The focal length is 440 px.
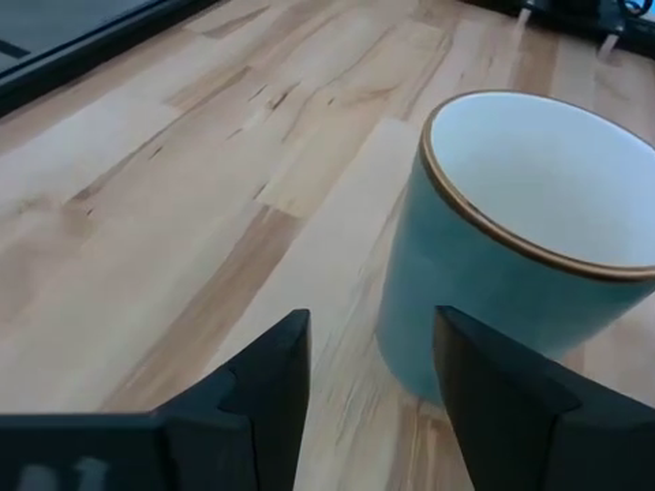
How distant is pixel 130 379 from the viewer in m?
0.20

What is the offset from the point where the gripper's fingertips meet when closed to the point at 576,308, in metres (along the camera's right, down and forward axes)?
(0.064, -0.001, 0.022)

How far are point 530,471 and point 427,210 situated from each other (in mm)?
92

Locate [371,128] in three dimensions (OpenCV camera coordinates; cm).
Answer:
(3.6, -9.4, 35.9)

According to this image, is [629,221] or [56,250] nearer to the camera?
[629,221]

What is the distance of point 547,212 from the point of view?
0.14 m

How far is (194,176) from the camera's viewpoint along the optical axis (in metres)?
0.29

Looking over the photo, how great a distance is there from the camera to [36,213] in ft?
0.84

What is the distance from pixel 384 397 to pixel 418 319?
0.190ft

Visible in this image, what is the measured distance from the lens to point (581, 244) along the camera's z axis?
0.13 m

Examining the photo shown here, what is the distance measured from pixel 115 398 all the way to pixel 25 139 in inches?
8.04

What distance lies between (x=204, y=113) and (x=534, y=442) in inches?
13.13

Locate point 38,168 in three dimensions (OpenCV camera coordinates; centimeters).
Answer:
(-18.4, -4.9, 28.1)

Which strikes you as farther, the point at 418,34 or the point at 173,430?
the point at 418,34

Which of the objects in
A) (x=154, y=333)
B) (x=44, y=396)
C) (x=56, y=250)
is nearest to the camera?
(x=44, y=396)

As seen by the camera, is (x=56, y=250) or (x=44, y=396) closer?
(x=44, y=396)

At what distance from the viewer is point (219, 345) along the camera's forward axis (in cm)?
21.8

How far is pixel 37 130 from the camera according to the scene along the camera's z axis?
0.997 feet

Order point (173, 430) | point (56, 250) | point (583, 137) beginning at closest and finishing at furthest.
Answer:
point (173, 430) → point (583, 137) → point (56, 250)

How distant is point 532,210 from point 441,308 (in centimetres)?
5.4

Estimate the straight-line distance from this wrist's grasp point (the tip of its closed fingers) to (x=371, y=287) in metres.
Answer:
0.15

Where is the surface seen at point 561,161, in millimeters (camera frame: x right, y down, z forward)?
(84, -30, 157)

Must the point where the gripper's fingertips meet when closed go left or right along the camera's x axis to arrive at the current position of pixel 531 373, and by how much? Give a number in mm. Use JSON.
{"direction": "right", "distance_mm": 22}

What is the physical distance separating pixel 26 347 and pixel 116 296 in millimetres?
44

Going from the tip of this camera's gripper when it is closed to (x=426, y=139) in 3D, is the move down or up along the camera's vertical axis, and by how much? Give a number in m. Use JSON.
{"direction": "up", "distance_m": 0.055}

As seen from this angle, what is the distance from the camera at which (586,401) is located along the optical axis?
0.06 metres

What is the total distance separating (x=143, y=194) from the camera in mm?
278
